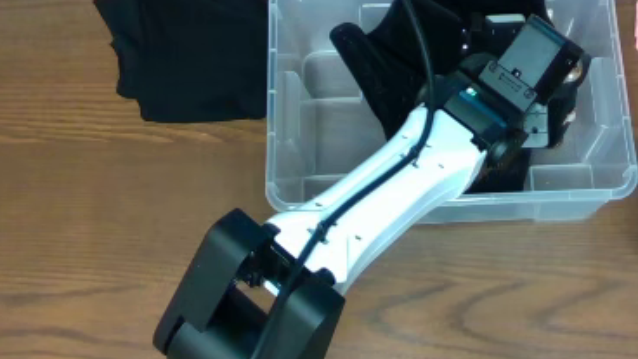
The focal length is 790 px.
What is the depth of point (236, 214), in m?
0.48
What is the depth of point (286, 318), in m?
0.46
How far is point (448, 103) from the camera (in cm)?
59.2
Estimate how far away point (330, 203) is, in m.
0.51
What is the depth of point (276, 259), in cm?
48.2
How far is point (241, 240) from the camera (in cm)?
46.8
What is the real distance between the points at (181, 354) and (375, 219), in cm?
14.8
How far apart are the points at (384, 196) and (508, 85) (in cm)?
18.2
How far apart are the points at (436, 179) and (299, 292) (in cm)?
14.0
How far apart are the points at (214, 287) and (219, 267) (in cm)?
1.3
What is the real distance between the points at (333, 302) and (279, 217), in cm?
6.8
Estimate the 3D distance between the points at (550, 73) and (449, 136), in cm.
13.4
